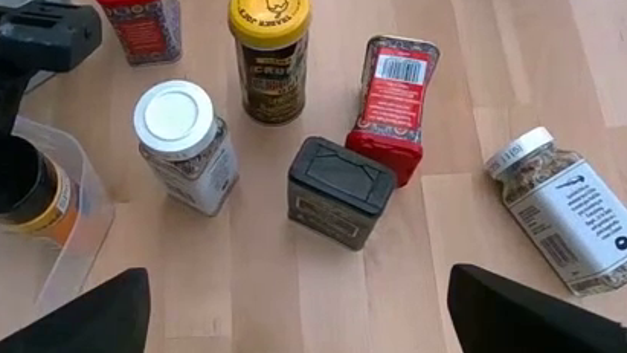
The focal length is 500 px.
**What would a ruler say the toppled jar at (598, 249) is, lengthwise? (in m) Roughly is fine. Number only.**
0.11

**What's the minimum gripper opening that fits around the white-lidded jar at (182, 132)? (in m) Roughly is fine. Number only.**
0.05

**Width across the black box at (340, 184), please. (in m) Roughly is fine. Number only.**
0.06

